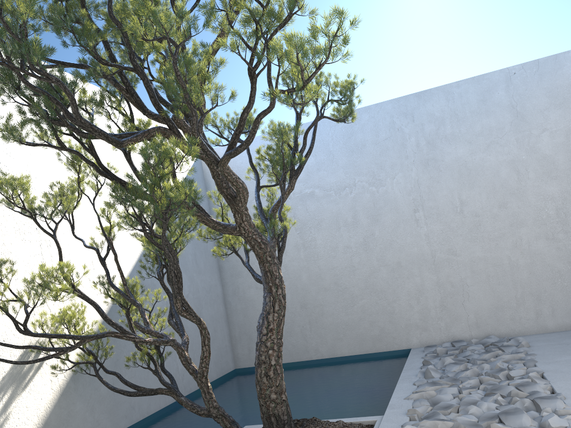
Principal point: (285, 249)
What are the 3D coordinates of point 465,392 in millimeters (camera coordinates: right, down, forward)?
(1227, 975, 3364)

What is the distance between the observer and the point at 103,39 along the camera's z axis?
7.51ft

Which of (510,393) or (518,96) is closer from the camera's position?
(510,393)

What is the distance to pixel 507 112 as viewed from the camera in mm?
5106

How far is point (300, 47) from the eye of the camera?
64.1 inches

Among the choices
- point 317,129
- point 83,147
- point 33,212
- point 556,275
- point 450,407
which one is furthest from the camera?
point 317,129

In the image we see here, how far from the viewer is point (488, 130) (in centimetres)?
517

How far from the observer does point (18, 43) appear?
1.95m

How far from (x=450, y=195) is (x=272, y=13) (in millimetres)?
3872

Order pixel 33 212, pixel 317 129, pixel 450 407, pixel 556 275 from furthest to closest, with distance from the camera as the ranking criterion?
pixel 317 129 > pixel 556 275 > pixel 450 407 > pixel 33 212

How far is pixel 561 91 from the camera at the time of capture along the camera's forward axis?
195 inches

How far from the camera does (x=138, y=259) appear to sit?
15.1ft

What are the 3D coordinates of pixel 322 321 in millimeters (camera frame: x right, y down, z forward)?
(425, 832, 5733)

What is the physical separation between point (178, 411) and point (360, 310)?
226 centimetres

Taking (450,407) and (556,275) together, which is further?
(556,275)

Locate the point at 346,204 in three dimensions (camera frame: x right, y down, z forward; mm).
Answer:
(699, -515, 5645)

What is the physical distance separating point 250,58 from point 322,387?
3271 millimetres

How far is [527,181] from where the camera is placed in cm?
505

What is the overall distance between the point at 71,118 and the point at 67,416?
226 cm

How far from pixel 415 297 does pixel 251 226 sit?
10.0 feet

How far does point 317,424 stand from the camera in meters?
2.88

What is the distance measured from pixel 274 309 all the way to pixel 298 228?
311 centimetres

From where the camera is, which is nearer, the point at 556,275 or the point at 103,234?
the point at 103,234
